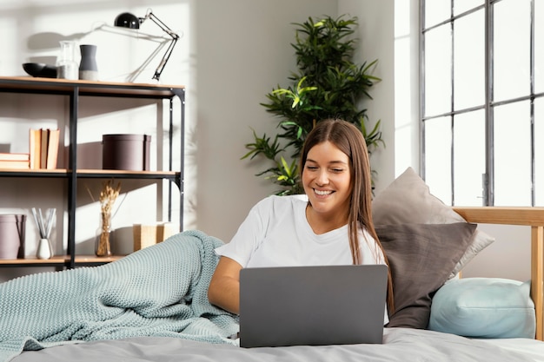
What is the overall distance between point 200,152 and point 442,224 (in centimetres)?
255

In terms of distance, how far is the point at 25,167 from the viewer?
12.7 feet

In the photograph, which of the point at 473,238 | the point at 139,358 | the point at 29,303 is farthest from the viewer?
the point at 473,238

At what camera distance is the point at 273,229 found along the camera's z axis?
2.10 m

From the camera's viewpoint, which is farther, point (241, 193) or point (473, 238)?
point (241, 193)

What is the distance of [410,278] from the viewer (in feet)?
6.59

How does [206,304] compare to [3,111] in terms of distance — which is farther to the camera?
[3,111]

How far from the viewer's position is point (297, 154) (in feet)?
15.0

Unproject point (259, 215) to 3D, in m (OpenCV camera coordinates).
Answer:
(-0.04, 0.11, 2.12)

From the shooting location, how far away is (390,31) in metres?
3.99

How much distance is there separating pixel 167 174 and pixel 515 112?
78.9 inches

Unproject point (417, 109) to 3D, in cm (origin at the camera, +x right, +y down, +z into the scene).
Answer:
(86, -42, 400)

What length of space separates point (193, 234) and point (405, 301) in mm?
720

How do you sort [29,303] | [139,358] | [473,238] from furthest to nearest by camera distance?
[473,238] > [29,303] > [139,358]

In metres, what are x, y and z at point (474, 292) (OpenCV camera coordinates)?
(0.56, 0.31, 1.85)

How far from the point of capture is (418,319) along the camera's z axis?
76.4 inches

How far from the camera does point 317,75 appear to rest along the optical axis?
14.5 ft

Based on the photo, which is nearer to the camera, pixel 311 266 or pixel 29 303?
pixel 311 266

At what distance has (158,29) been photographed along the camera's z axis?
442cm

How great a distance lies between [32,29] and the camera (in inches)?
165

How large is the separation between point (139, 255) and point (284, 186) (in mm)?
2541

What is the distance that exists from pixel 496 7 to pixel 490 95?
1.43ft

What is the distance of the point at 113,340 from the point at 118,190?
273 cm
